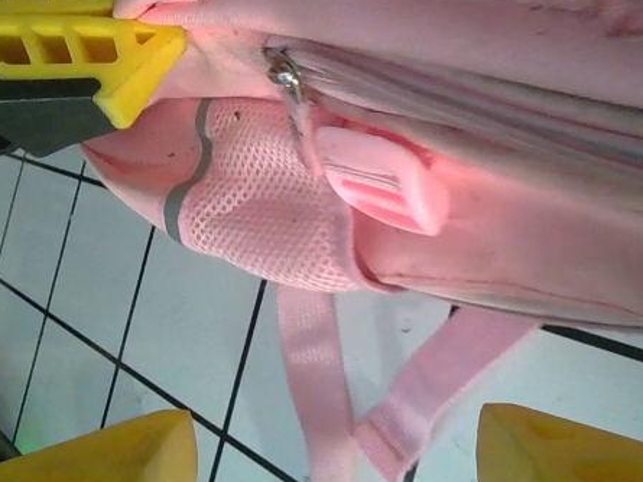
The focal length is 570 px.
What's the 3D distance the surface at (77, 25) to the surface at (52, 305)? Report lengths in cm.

29.0

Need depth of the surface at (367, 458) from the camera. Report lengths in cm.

23.0

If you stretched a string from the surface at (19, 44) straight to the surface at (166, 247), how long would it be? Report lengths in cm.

18.2

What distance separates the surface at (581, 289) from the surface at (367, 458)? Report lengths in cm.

12.9

